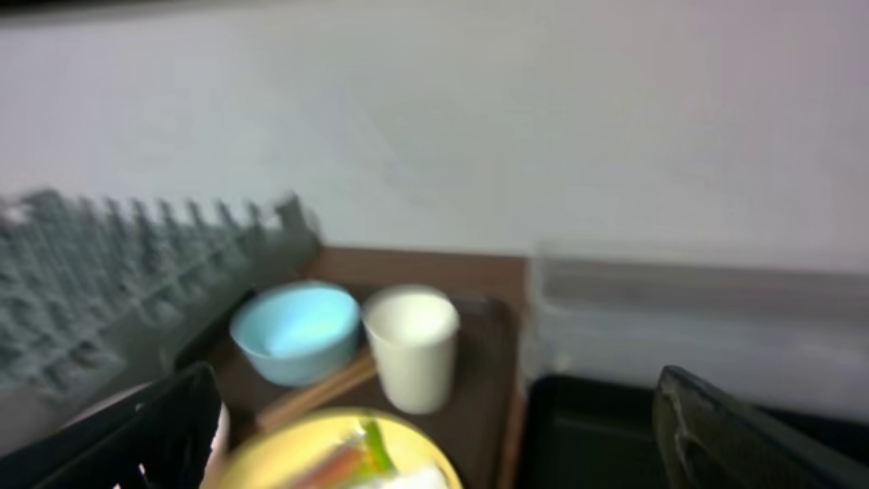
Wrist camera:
to get centred horizontally in the frame, the plate @ (x=279, y=455) needs to go right.
The brown tray @ (x=466, y=427) sits, compared with the plate @ (x=279, y=455), to the right in the photo.
The answer for where the brown tray @ (x=466, y=427) is vertically in the image relative to the small white cup is down.
Compared with the jaws, the small white cup is further to the left in the image.
